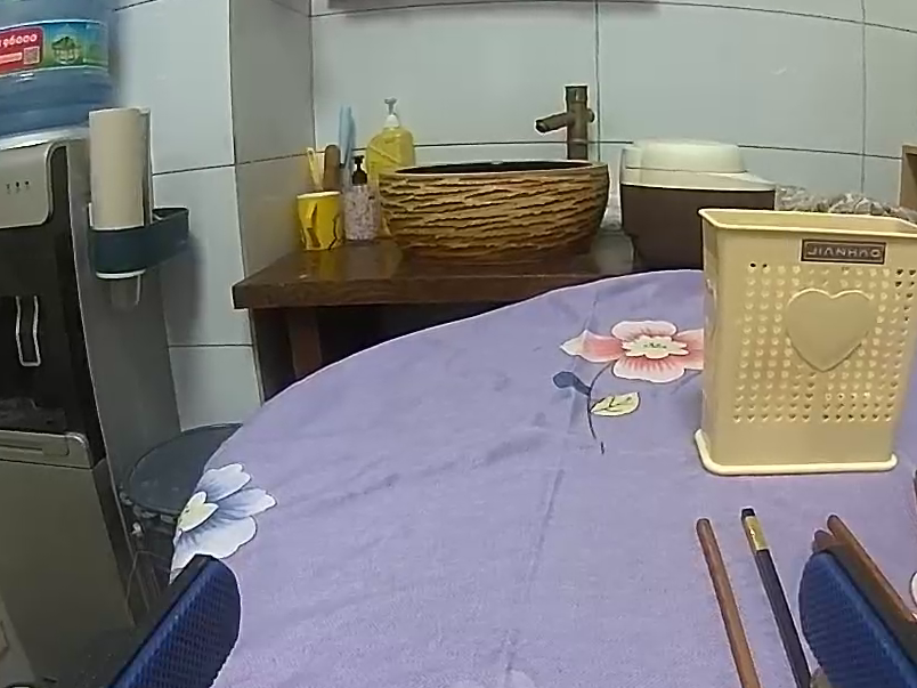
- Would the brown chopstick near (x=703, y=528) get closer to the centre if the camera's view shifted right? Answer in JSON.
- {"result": "yes"}
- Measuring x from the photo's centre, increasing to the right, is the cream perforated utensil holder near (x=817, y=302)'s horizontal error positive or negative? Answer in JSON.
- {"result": "positive"}
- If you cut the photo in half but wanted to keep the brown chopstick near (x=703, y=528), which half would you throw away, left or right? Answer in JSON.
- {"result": "left"}
